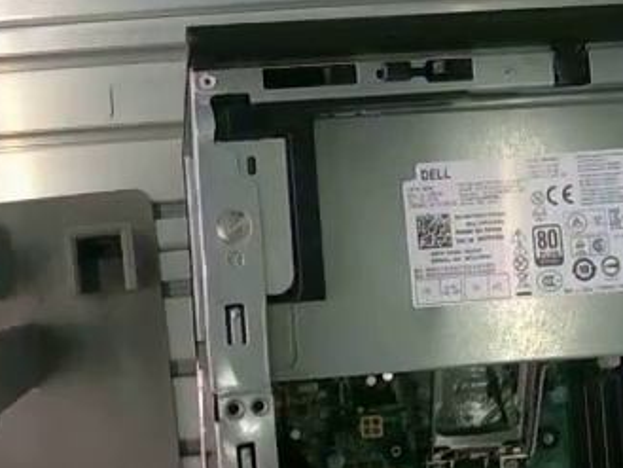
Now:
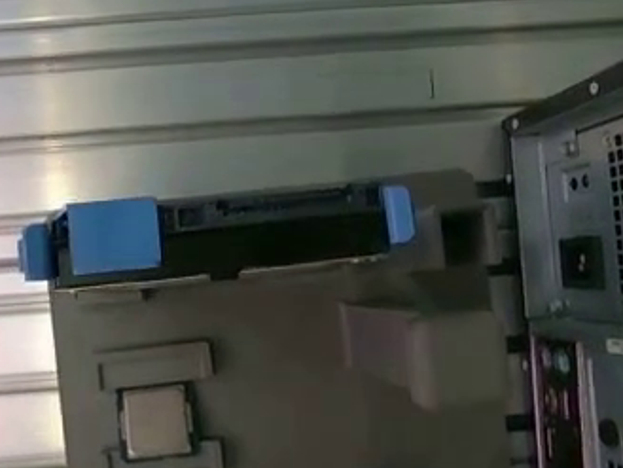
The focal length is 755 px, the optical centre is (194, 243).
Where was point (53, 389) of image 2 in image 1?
out of view
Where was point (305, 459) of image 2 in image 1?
out of view
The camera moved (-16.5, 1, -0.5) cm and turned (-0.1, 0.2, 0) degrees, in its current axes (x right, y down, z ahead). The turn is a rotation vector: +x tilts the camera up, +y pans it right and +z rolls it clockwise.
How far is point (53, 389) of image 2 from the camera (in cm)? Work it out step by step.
In image 1: out of view, so can't triangulate
Depth by eye: about 37.6 cm
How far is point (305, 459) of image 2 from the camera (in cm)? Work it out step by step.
In image 1: out of view, so can't triangulate
Depth by eye: about 36.8 cm
